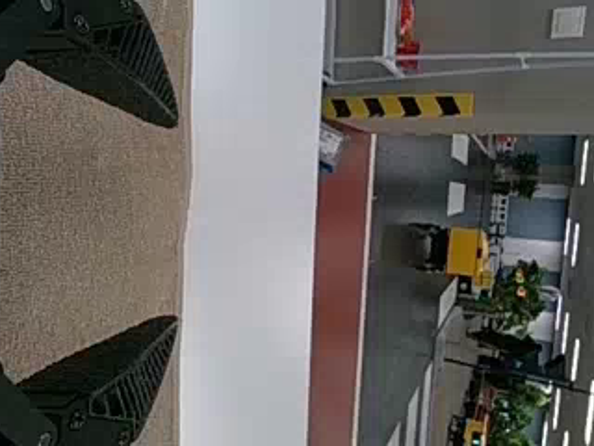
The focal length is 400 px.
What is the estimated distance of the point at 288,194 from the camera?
18.24 inches

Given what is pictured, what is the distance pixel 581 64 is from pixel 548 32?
0.656 feet

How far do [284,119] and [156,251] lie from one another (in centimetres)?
21.7

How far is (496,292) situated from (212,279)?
9301mm

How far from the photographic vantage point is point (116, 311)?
0.274 metres

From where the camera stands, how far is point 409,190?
13.444 ft

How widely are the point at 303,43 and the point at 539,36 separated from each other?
1.695m

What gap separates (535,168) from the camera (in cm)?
1247.4

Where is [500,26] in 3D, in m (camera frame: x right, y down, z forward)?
(0.918, -0.887, 1.722)

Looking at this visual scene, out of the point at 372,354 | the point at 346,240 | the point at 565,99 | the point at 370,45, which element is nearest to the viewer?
the point at 565,99

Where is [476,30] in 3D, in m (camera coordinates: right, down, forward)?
(0.830, -0.891, 1.778)

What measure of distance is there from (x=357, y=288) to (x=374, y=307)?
475mm

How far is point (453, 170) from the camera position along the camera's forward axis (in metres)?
6.495

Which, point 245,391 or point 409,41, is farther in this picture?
point 409,41

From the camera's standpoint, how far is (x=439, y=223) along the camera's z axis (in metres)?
5.692

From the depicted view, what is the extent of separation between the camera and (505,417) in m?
10.520

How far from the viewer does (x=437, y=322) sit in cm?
625.8

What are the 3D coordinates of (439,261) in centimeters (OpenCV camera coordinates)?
(169.9, 45.5, 466.5)

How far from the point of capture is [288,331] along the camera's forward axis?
1.628 feet

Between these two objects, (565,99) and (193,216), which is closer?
(193,216)

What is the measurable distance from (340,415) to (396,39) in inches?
100.41

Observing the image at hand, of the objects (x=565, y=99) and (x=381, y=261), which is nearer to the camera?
(x=565, y=99)

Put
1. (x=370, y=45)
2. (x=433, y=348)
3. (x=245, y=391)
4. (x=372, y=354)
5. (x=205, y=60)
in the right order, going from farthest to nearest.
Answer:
(x=433, y=348), (x=372, y=354), (x=370, y=45), (x=245, y=391), (x=205, y=60)
